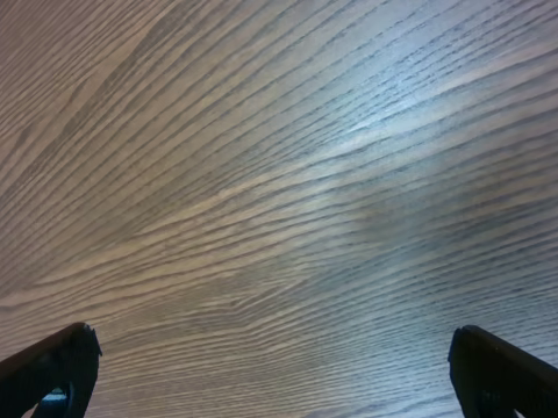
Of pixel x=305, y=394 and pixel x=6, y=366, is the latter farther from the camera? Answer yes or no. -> No.
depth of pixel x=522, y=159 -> About 7.3 inches.
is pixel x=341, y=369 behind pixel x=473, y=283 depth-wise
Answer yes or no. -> Yes.
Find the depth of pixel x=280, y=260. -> About 9.7 inches.
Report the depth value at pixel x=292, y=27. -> About 8.4 inches.
